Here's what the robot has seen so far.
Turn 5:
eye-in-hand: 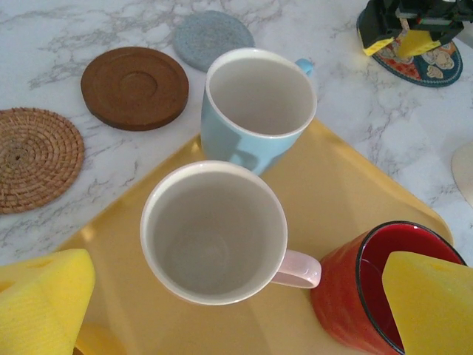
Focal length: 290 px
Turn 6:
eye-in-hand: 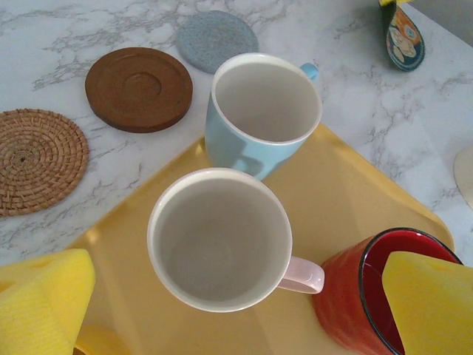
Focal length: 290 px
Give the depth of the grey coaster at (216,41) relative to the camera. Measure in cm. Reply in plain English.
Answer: The camera sees the grey coaster at (216,41) at a depth of 36.5 centimeters.
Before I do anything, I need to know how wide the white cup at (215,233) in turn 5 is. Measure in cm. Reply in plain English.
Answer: The physical width of the white cup at (215,233) in turn 5 comes out to 8.0 centimeters.
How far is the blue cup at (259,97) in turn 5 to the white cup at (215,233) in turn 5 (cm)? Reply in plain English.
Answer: In the real scene, the blue cup at (259,97) in turn 5 and the white cup at (215,233) in turn 5 are separated by 12.6 centimeters, point to point.
